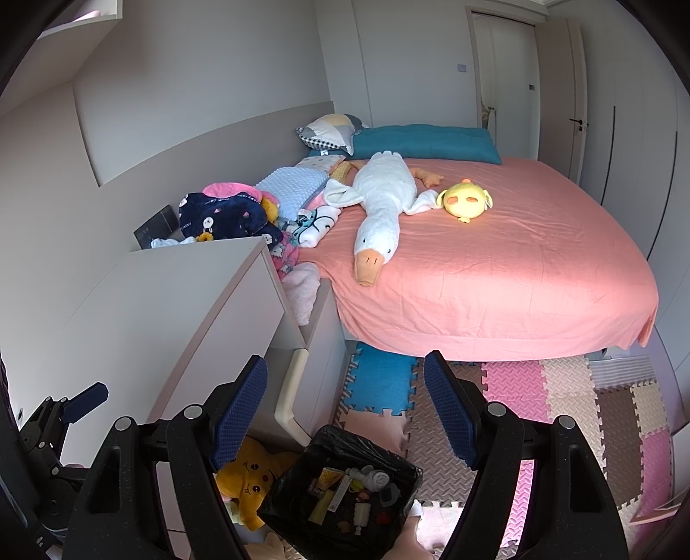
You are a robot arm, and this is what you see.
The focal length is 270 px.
For the log: distance between point 306,169 and point 476,104 in centimetres?
In the real scene, point 306,169 and point 476,104 are separated by 225.1 centimeters, point to point.
From this vantage point, how far off is point 554,218 in centimetres?
The image puts point 554,218 at a depth of 88.1 centimeters.
how far is it point 554,218 to point 237,210
(in centimetres)
The segment joining point 554,218 and point 237,210 has a length of 125.4 centimeters.
Depth reading at point 465,337 in centimetres?
In camera coordinates, point 465,337 has a depth of 86.6 centimeters.
what is distance of point 476,104 to the camera
(in centimetres)
From where the picture was taken, point 476,104 is about 199.6 centimeters away.
Give me the direct distance from point 372,343 to point 482,202. (in centimetres)
As the crow flies, point 372,343 to point 482,202 is 69.9 centimeters.
Relative to the camera, is point 372,343 nearer than point 237,210? (yes/no)
No.
Along the viewing direction, how far away is point 482,202 in centimetres?
The distance from the camera to point 482,202 is 89.0 centimeters.
